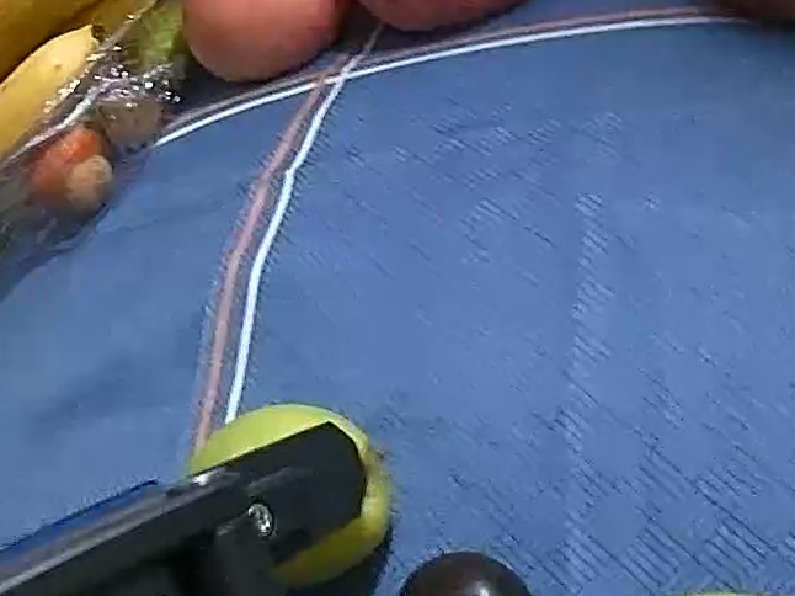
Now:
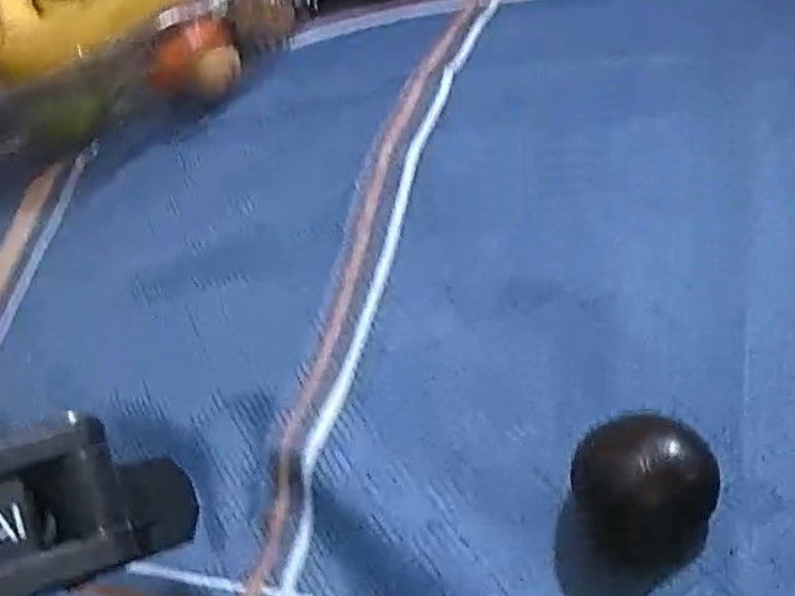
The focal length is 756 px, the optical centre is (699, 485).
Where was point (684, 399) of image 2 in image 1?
[517, 515]
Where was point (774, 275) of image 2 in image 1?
[598, 373]
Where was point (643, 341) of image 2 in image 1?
[468, 461]
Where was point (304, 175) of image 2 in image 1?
[166, 294]
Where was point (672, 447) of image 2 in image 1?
[483, 593]
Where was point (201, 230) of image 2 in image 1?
[81, 357]
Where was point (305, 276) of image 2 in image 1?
[169, 406]
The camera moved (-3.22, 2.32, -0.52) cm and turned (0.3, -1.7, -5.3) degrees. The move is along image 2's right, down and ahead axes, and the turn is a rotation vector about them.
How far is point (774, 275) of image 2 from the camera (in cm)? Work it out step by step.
In image 1: (598, 373)
Lens distortion: small
Corrected for the turn = (598, 373) rotated by (-0.3, 1.7, 5.3) degrees = (631, 370)
Parallax in x = 631 - 774 = -143 px
Pixels from centre = 631 - 699 = -68 px
Depth = (focal length * move right - pixels from centre * move ahead) / parallax = (756 * (-3.22) - (-68) * (-0.52)) / (-143) = (-2434.32 - 35.36) / (-143) = -2469.68 / (-143) = 17.3 cm
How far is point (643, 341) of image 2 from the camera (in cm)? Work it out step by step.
In image 1: (468, 461)
Lens distortion: small
Corrected for the turn = (468, 461) rotated by (-0.3, 1.7, 5.3) degrees = (495, 445)
Parallax in x = 495 - 643 = -148 px
Pixels from centre = 495 - 699 = -204 px
Depth = (focal length * move right - pixels from centre * move ahead) / parallax = (756 * (-3.22) - (-204) * (-0.52)) / (-148) = (-2434.32 - 106.08) / (-148) = -2540.4 / (-148) = 17.2 cm
